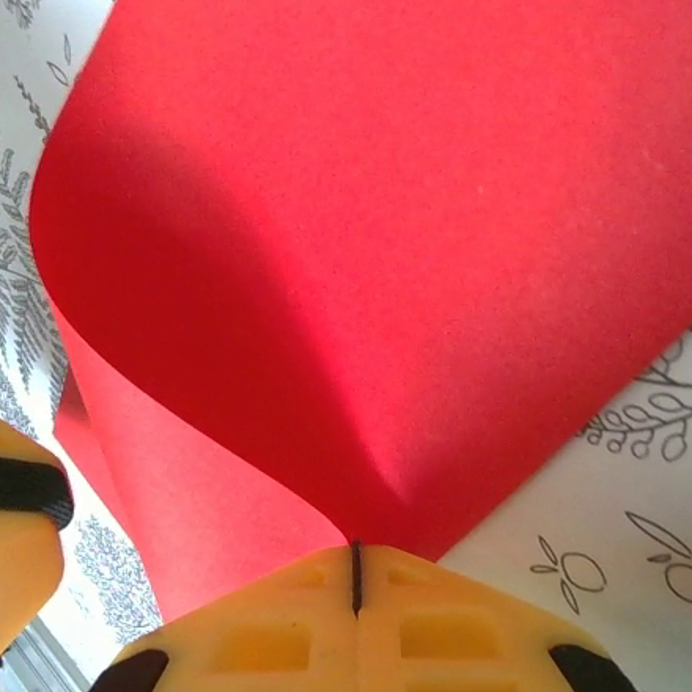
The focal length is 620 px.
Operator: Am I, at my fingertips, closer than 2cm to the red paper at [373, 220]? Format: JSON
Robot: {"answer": false}
